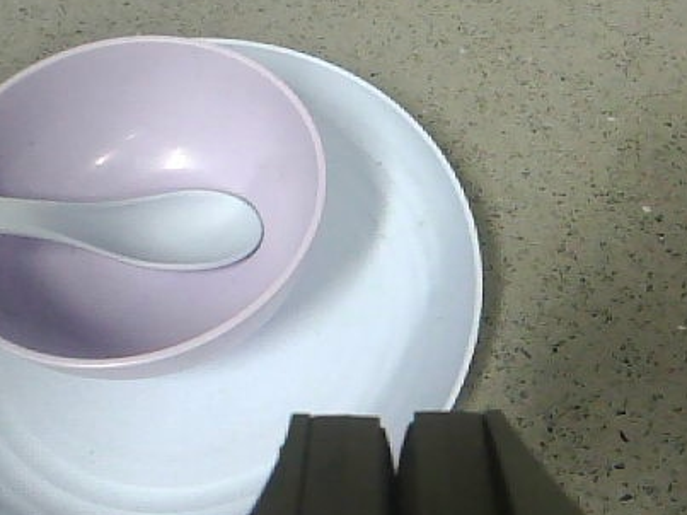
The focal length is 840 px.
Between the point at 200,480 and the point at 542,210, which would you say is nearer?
the point at 200,480

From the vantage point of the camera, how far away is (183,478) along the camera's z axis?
11.50 inches

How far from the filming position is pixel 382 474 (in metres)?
0.094

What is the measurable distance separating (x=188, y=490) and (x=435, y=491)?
0.213 m

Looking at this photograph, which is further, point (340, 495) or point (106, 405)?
point (106, 405)

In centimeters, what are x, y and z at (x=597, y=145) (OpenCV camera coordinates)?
(11.1, -4.9, 36.5)

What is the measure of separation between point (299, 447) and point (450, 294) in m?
0.213

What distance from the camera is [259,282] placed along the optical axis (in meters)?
0.322

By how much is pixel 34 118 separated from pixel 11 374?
9.3 cm

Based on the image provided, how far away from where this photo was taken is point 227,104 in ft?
1.078

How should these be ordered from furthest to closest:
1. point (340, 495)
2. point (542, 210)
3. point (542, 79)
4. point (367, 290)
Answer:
point (542, 79) > point (542, 210) > point (367, 290) > point (340, 495)

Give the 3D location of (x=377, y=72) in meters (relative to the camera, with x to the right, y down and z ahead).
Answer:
(0.016, -0.085, 0.388)

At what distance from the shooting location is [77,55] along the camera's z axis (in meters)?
0.318

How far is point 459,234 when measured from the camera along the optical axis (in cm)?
31.5

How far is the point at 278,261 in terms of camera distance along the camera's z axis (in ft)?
1.056

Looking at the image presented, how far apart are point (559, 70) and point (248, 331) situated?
0.204 m

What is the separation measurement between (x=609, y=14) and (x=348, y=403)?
23.5 centimetres

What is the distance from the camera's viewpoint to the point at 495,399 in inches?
12.14

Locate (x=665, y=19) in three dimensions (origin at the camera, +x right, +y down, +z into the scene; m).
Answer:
(0.155, -0.115, 0.401)

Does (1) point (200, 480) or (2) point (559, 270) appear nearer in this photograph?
(1) point (200, 480)

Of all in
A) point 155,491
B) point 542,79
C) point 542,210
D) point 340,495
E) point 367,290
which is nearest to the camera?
point 340,495

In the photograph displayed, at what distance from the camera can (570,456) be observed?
29.7 cm
